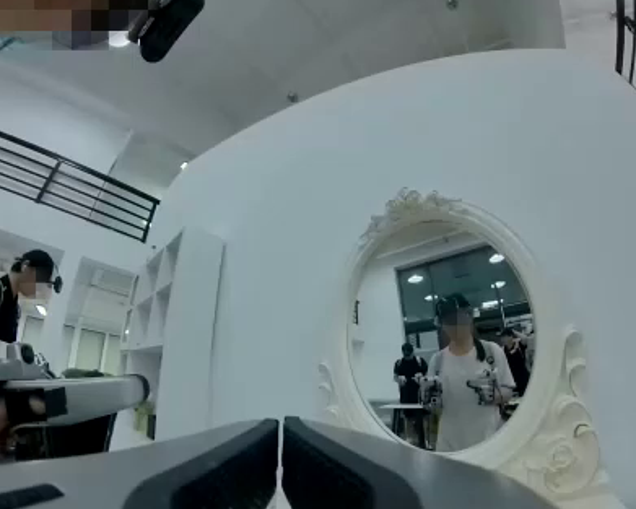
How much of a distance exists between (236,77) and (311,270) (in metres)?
4.95

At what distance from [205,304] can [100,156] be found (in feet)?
15.33

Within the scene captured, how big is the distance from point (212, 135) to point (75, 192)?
3.04m

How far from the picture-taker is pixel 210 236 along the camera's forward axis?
1.32m

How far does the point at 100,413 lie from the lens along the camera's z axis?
10.8 cm

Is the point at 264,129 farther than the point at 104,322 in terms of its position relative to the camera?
No

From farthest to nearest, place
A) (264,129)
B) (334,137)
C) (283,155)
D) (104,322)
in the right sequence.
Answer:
(104,322)
(264,129)
(283,155)
(334,137)

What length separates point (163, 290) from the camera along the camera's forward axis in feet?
3.68

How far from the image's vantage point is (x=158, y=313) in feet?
3.58

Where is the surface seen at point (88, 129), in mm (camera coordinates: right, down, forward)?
(-4203, -2629, 3384)

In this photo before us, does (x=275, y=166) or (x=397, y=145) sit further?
(x=275, y=166)

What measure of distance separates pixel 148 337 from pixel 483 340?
140.3 centimetres

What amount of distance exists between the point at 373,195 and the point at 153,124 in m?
5.53

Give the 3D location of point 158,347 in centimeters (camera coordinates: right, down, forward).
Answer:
(-75.2, 41.9, 95.4)

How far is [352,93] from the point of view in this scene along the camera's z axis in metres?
1.17

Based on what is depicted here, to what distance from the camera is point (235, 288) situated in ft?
3.63

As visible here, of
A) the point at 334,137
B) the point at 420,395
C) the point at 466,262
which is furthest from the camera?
the point at 334,137

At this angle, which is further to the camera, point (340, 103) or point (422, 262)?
point (340, 103)

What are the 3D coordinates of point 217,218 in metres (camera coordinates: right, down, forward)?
(-0.652, -0.249, 1.537)

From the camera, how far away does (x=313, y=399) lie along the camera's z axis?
642mm

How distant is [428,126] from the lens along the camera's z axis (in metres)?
0.79

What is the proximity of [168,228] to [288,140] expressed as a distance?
1.71 metres

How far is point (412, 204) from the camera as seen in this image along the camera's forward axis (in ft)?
2.17
